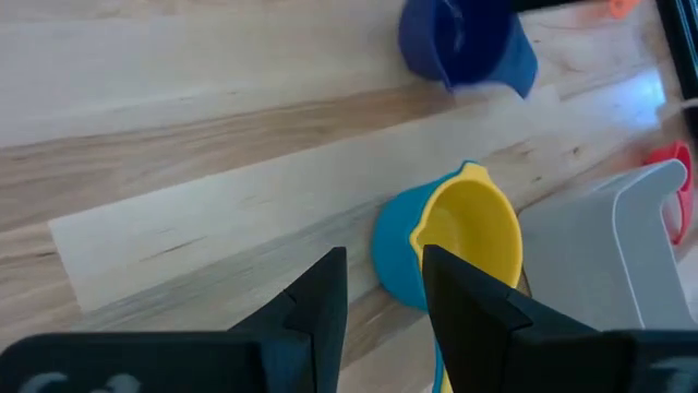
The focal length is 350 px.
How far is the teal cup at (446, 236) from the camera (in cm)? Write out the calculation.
Actual size ≈ 9.3 cm
Edge pixels: (373, 258), (515, 216)
Apparent size = √((515 − 373)² + (258 − 216)²) = 148 px
Distance from the camera = focal length × actual size / apparent size = 350 × 9.3 / 148 = 22.0 cm
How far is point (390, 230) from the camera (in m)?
0.211
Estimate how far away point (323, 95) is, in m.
0.225
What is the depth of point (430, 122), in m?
0.267
